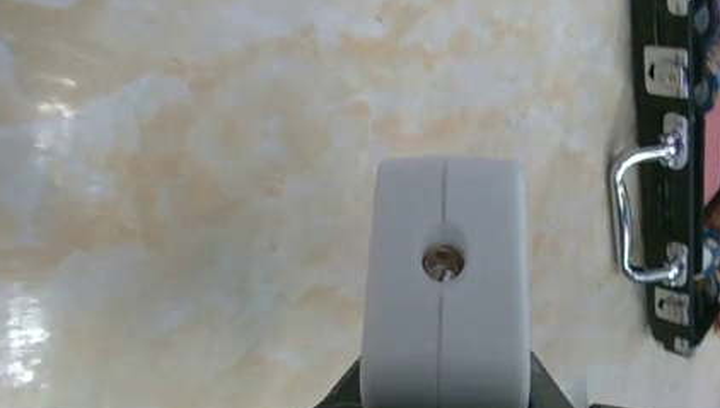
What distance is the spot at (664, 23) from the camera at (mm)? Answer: 384mm.
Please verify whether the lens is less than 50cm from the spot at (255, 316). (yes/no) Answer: Yes.
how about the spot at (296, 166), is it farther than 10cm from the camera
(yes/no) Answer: Yes.
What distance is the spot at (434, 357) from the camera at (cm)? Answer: 9.3cm.
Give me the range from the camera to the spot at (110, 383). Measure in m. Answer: 0.227m.
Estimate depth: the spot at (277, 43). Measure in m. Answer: 0.244m.
